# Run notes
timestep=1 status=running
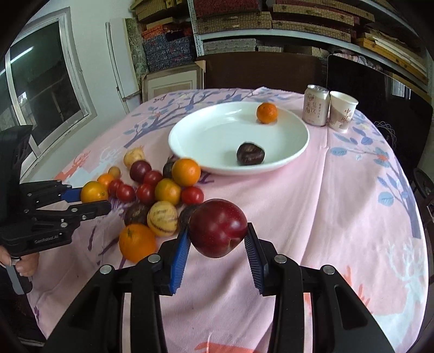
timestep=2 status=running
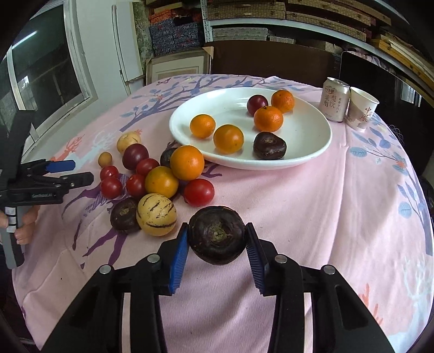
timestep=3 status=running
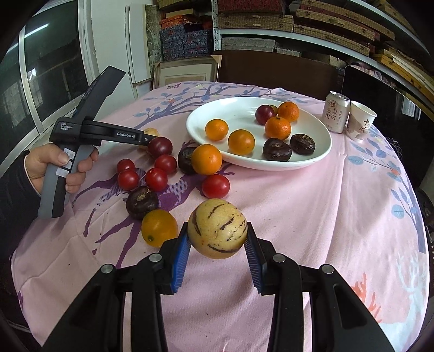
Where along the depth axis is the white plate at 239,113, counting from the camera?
0.342 m.
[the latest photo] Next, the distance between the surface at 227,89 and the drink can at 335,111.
0.352 m.
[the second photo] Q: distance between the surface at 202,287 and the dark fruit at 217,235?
0.057 m.
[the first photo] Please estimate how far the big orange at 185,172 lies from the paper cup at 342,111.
0.346 m.
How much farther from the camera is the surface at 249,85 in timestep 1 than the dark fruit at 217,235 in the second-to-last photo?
0.893 m.
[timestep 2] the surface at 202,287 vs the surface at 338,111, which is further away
The surface at 338,111.
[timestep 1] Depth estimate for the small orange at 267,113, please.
0.310 m.
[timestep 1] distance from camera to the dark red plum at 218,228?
0.096 m.
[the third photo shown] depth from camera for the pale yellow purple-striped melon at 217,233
0.095 m.
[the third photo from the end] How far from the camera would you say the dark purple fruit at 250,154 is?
0.232 m.
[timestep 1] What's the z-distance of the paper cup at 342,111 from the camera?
0.261 m.
